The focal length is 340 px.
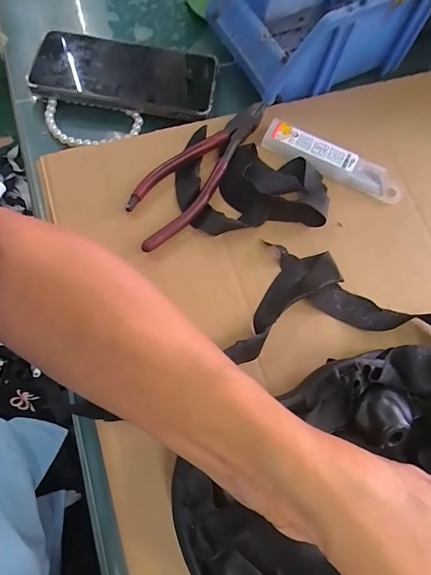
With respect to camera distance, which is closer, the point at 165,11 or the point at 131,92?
the point at 131,92

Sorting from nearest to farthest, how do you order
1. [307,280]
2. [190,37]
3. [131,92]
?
[307,280], [131,92], [190,37]

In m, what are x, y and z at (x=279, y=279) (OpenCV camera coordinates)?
(0.049, -0.003, 0.278)

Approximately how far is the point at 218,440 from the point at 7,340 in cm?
11.8

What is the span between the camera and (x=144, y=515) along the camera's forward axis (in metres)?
0.214

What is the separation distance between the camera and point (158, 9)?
405 mm

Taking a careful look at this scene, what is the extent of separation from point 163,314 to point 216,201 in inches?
6.18

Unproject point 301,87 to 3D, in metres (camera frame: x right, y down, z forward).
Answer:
(0.076, -0.177, 0.345)

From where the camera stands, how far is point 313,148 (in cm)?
31.7

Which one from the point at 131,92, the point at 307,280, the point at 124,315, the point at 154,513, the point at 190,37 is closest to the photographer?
the point at 124,315

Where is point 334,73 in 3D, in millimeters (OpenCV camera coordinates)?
(105, -189, 348)

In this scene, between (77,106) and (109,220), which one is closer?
(109,220)

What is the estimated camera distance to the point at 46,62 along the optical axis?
1.090ft

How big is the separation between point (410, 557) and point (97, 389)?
0.146 meters

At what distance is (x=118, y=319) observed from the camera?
155mm

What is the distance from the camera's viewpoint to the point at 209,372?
149 mm

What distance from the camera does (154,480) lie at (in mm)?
213

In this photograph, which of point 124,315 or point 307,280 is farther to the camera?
point 307,280

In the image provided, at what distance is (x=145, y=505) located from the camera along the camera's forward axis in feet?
0.701

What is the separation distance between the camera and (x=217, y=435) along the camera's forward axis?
0.146 meters

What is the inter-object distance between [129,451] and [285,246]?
0.194m

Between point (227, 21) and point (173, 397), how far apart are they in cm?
36.0

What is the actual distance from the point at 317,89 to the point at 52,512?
0.508 metres
